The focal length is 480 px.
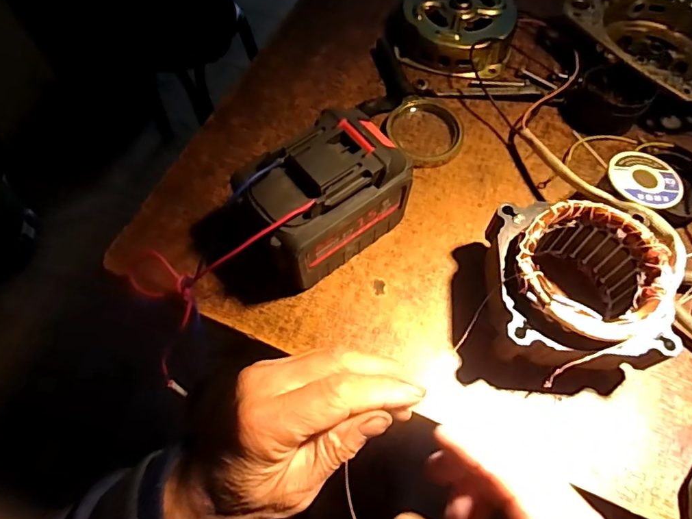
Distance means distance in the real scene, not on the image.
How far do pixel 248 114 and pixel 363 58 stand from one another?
0.435 feet

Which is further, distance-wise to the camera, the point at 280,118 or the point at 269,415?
the point at 280,118

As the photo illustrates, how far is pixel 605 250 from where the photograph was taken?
1.084ft

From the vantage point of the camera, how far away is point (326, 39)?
48.2 cm

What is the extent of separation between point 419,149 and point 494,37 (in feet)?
0.44

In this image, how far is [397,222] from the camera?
38.0cm

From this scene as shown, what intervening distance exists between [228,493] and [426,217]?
24.7 cm

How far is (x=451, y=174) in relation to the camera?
0.41 metres

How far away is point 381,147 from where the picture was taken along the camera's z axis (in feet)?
1.04

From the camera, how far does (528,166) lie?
41.5 cm

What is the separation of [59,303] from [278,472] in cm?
141.5

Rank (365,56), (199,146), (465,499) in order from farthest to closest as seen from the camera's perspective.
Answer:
(365,56) → (199,146) → (465,499)

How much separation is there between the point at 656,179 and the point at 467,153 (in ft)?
0.47

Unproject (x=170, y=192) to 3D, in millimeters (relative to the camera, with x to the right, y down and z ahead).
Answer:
(-149, -57, 398)

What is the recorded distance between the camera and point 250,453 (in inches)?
9.10

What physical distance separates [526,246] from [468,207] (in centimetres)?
10.5

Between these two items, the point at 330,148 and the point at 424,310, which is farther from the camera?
the point at 424,310

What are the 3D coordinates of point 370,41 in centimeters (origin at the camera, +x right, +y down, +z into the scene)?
(2.5, -22.5, 48.3)

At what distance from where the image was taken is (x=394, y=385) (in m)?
0.25

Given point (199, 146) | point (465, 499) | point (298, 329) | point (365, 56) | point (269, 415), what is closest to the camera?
point (269, 415)

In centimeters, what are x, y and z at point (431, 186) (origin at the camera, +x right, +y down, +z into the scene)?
(7.3, -6.2, 40.4)

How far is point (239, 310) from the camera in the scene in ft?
1.17

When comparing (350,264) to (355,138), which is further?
(350,264)
